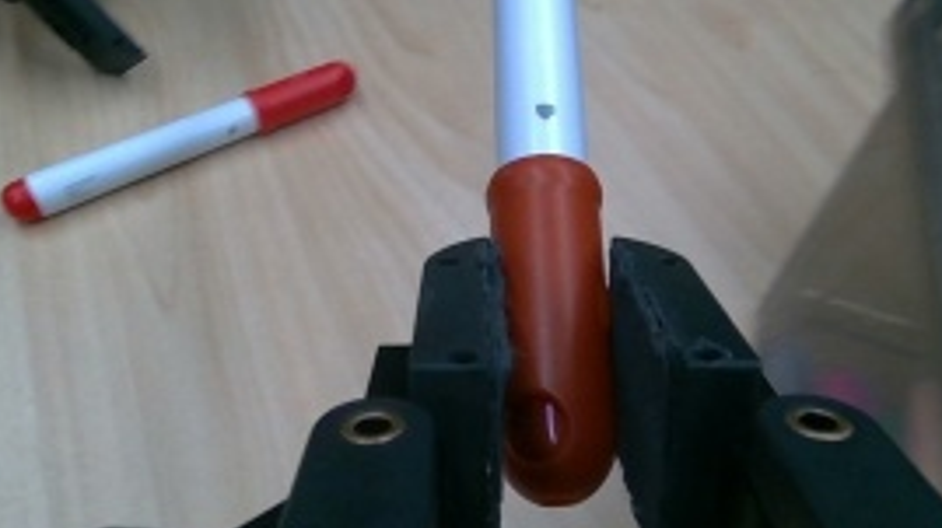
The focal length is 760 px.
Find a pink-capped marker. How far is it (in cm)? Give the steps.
Pixel: (271, 106)
Opposite edges: (4, 208), (351, 75)
Span in pixels = sqrt((351 - 4)^2 + (208 - 75)^2) = 372 px
True span ≈ 13.2 cm
Depth = focal length * true span / span in pixels = 760 * 13.2 / 372 = 27.0 cm
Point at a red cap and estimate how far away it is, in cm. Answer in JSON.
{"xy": [316, 89], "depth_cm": 30.1}
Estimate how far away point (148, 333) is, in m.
0.24
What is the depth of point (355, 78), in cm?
31.3
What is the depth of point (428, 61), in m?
0.34
